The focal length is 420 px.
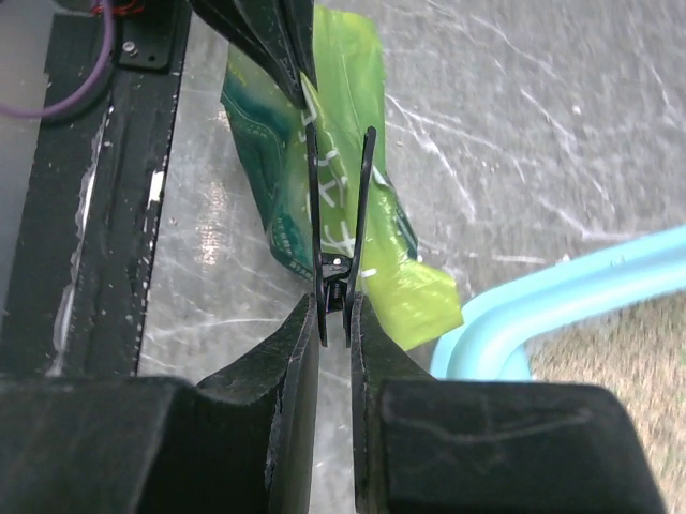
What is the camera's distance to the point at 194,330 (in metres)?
0.39

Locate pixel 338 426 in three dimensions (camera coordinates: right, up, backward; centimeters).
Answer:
(-1.2, -15.9, -38.8)

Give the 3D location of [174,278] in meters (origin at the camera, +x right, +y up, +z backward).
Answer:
(-0.165, -0.023, -0.392)

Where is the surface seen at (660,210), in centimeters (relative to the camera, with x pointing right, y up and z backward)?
(34.9, 5.0, -47.0)

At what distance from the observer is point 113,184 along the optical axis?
39.7cm

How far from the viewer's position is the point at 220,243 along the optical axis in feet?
1.32

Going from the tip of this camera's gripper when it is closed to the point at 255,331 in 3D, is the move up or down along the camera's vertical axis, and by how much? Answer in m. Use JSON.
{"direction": "down", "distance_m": 0.053}

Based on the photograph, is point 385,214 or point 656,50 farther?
point 656,50

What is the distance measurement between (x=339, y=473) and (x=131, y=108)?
1.317ft

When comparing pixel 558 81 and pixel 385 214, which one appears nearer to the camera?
pixel 385 214

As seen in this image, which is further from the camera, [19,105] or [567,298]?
[19,105]

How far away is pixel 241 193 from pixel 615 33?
48.1 cm

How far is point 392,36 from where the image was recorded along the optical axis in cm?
46.3

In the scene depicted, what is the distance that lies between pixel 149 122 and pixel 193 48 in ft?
0.30

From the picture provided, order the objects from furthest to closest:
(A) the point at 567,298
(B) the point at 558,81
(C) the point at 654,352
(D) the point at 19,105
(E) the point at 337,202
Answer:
(B) the point at 558,81, (C) the point at 654,352, (D) the point at 19,105, (A) the point at 567,298, (E) the point at 337,202

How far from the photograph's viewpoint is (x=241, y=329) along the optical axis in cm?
39.2

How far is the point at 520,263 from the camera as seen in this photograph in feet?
1.44

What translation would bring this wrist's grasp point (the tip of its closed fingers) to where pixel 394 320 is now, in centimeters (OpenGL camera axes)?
(2.9, -1.7, -7.9)

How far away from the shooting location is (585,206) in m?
0.46

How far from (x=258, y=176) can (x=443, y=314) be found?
0.19 meters

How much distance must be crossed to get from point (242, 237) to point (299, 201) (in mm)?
164

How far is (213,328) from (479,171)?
12.31 inches

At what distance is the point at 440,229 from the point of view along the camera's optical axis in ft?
1.42

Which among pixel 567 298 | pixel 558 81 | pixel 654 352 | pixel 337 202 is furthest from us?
pixel 558 81

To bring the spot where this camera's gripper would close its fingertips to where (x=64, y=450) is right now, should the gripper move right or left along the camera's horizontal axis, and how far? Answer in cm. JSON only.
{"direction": "left", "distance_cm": 1.6}

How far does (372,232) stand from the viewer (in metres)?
0.23

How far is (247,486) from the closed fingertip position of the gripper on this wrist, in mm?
93
